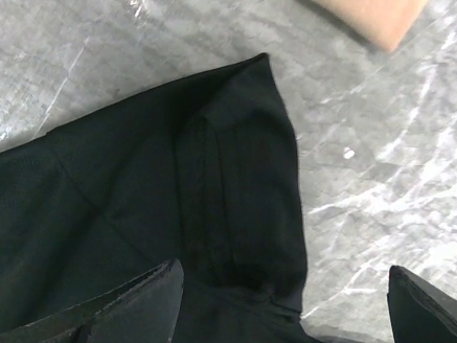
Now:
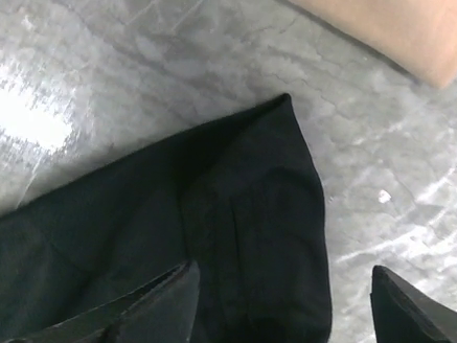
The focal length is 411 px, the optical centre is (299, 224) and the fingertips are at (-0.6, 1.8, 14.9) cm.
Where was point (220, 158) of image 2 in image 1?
[210, 102]
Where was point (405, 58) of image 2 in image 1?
[360, 22]
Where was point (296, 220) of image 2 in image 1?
[274, 168]
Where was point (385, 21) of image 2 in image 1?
out of view
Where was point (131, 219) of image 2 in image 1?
[132, 157]
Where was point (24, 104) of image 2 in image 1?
[43, 49]
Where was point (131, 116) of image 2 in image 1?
[133, 66]
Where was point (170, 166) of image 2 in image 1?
[166, 111]
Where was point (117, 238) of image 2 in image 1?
[119, 175]
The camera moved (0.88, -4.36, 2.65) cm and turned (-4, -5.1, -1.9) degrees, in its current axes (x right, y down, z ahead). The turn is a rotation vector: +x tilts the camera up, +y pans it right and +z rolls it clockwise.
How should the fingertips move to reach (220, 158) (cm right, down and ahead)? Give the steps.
Match in image 1: (210, 102)
Lens distortion: small
Without the rotation = (210, 102) rotated by (4, 5.1, 1.9) degrees = (251, 70)
Disparity in y = 70 − 158 = -88 px
Pixels from centre = 70 − 224 = -154 px
Depth = (focal length × move down − pixels from centre × move ahead) / disparity = (411 × (-4.36) − (-154) × 2.65) / (-88) = (-1791.96 − (-408.1)) / (-88) = -1383.86 / (-88) = 15.7 cm
Right of the camera = (x − centre x) × depth / focal length = (220 − 299) × 15.7 / 411 = -3.0 cm
Down from the camera = (y − centre y) × depth / focal length = (158 − 224) × 15.7 / 411 = -2.5 cm
From the fingertips = (right, down, depth) − fingertips = (-3.0, -2.5, 15.7) − (-0.6, 1.8, 14.9) = (-2.4, -4.3, 0.8) cm
Between the fingers? no
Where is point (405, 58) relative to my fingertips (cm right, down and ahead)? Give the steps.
Match in image 1: (360, 22)
Lens distortion: small
Without the rotation = (360, 22) rotated by (4, 5.1, 1.9) degrees = (409, -16)
Disparity in y = -16 − 58 = -74 px
Pixels from centre = -16 − 224 = -240 px
Depth = (focal length × move down − pixels from centre × move ahead) / disparity = (411 × (-4.36) − (-240) × 2.65) / (-74) = (-1791.96 − (-636)) / (-74) = -1155.96 / (-74) = 15.6 cm
Right of the camera = (x − centre x) × depth / focal length = (405 − 299) × 15.6 / 411 = 4.0 cm
Down from the camera = (y − centre y) × depth / focal length = (58 − 224) × 15.6 / 411 = -6.3 cm
From the fingertips = (right, down, depth) − fingertips = (4.0, -6.3, 15.6) − (-0.6, 1.8, 14.9) = (4.6, -8.1, 0.7) cm
Between the fingers? no
